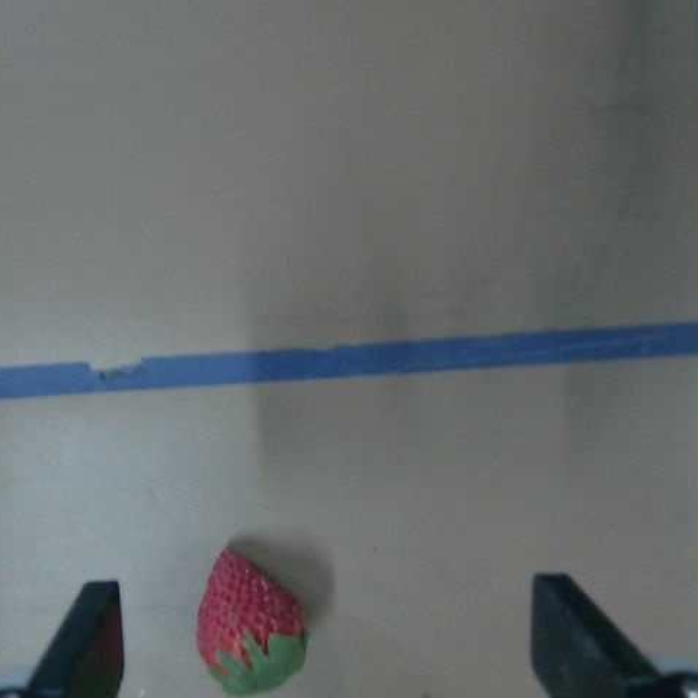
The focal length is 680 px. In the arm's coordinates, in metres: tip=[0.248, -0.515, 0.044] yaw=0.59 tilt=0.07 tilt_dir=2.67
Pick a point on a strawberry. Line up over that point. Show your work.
Strawberry: pixel (250, 621)
Where the gripper would land: (317, 529)
Error right in the picture ~ -0.019 m
Error up in the picture ~ -0.018 m
Picture right, in the arm's axes = (cos(yaw), sin(yaw)) = (cos(0.59), sin(0.59)) = (0.831, 0.556)
Picture up, in the arm's axes = (-sin(yaw), cos(yaw)) = (-0.556, 0.831)
Move = error right * picture right + error up * picture up = -0.019 * (0.831, 0.556) + (-0.018) * (-0.556, 0.831) = (-0.006, -0.026) m
New position = tip + move = (0.248, -0.515) + (-0.006, -0.026) = (0.242, -0.541) m
Length of the move = sqrt((-0.006)**2 + (-0.026)**2) = 0.027 m
Lined up before the move (within 0.02 m)? 0.027 >= 0.02, so no
